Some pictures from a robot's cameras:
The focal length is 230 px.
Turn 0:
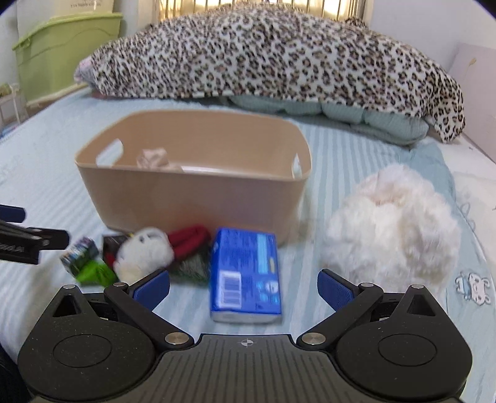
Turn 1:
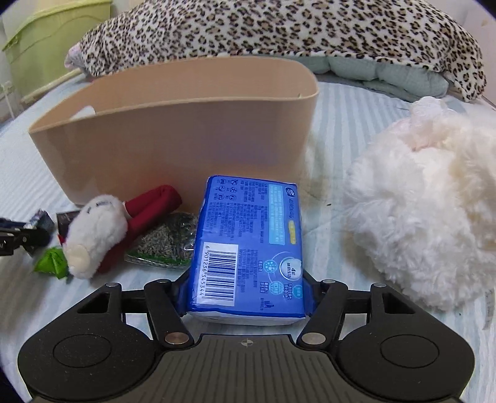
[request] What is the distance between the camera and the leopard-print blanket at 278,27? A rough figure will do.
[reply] It's roughly 44cm from the lens.
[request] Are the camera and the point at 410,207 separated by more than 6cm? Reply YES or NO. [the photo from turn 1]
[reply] YES.
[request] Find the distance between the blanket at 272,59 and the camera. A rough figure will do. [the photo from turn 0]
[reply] About 55cm.
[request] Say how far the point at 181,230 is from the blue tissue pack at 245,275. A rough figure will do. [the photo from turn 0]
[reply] That's roughly 9cm.
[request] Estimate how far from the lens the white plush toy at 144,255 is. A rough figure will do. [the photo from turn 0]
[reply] About 22cm.
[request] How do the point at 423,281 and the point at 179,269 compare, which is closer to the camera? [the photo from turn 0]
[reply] Looks like the point at 423,281.
